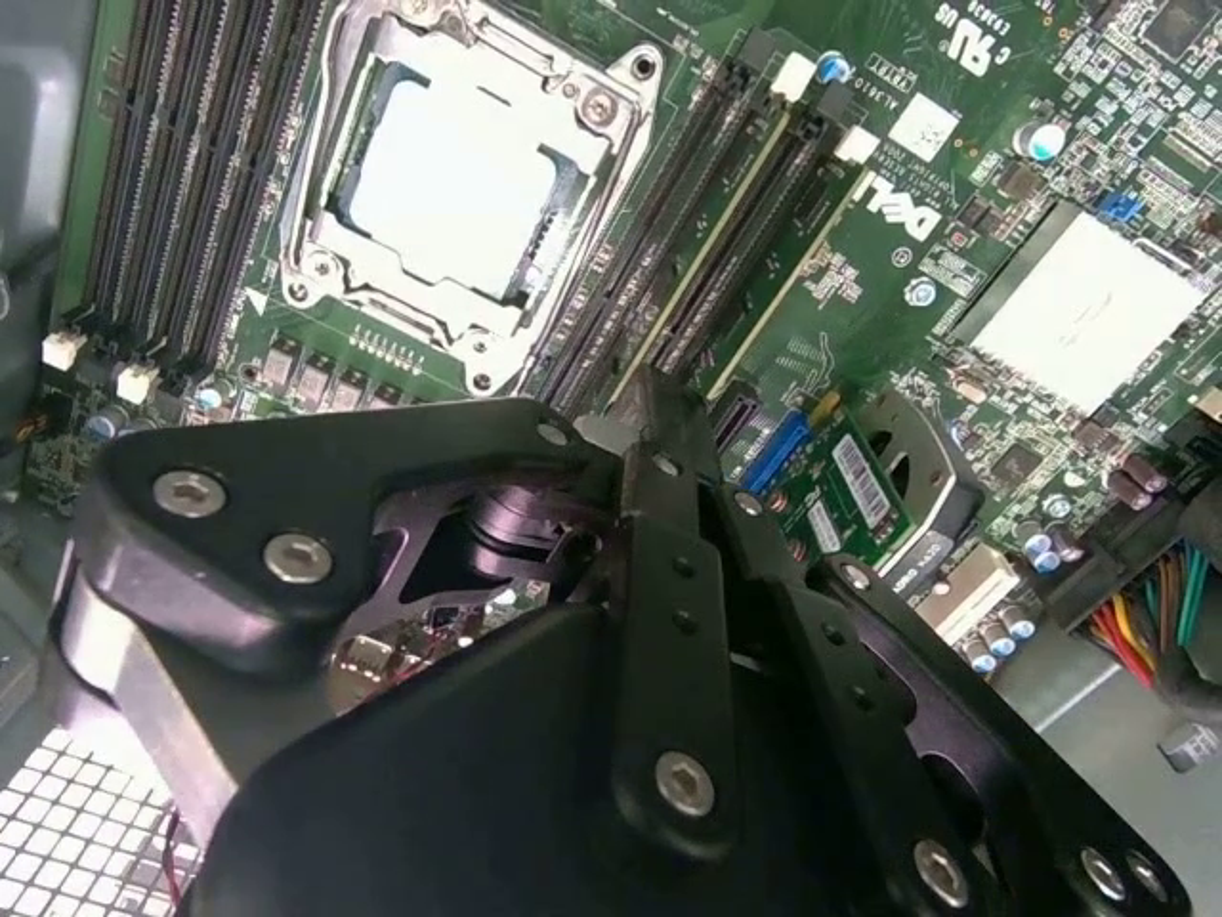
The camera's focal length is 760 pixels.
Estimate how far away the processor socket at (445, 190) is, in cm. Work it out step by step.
Physical span ≈ 7.5 cm
Opposite edges: (307, 154), (599, 230)
Span in the image = √((599 - 307)² + (230 - 154)²) = 302 px
Distance = focal length · physical span / span in the image = 760 · 7.5 / 302 = 18.9 cm
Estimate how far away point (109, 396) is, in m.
0.229
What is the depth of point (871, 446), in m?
0.190
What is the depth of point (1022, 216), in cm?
19.3
